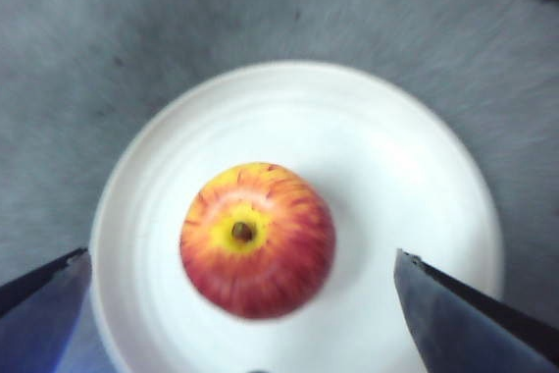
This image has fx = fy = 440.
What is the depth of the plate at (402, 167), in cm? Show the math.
Actual size ≈ 21.6 cm
Opposite edges: (91, 237), (501, 237)
Size in the image = 501 - 91 = 410 px
Depth = focal length × actual size / size in the image = 440 × 21.6 / 410 = 23.2 cm
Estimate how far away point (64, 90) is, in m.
0.293
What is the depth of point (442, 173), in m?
0.232
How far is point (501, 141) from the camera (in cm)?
25.0
